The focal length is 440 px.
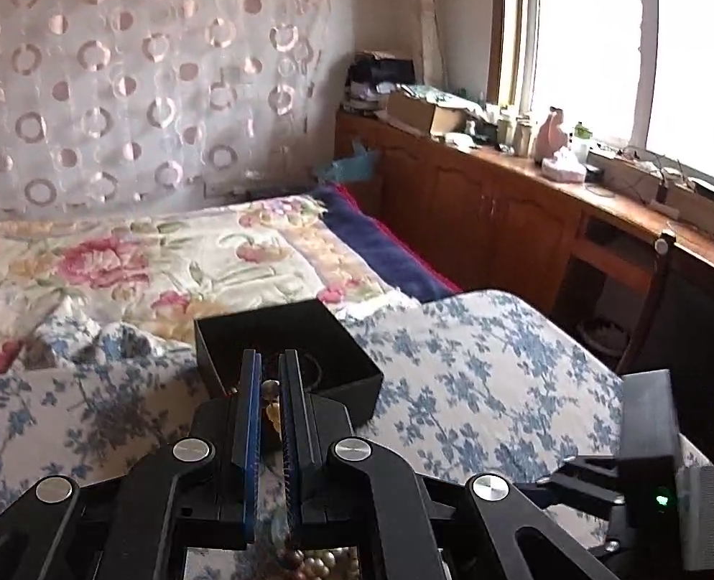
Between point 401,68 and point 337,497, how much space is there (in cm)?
237.9

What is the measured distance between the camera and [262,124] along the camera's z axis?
2092 millimetres

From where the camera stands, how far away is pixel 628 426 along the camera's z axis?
17.2 cm

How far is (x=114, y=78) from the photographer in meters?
1.597

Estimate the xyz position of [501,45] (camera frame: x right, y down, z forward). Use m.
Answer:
(0.741, -1.118, 1.793)

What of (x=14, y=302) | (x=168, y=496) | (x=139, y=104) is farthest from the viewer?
(x=139, y=104)

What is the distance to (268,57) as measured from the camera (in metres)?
1.933

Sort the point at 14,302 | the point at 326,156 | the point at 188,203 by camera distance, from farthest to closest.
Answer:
the point at 326,156, the point at 188,203, the point at 14,302

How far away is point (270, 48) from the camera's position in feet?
6.293

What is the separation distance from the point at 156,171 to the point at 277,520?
201.7cm

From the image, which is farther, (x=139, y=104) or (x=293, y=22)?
(x=293, y=22)

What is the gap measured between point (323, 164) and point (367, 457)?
95.73 inches

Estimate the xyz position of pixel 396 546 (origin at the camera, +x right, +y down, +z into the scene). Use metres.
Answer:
(0.007, 0.036, 0.054)

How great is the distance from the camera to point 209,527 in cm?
6.1

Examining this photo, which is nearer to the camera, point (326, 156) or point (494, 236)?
point (494, 236)

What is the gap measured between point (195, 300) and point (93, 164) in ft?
4.230

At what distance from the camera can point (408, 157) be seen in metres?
1.944

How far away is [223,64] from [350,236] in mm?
1168

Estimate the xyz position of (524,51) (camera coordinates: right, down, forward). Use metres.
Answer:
(0.877, -1.120, 1.831)

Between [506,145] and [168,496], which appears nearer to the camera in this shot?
[168,496]

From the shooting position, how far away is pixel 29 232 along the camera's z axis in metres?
1.098

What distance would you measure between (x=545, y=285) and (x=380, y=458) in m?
1.555

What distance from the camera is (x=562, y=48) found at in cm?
167.9
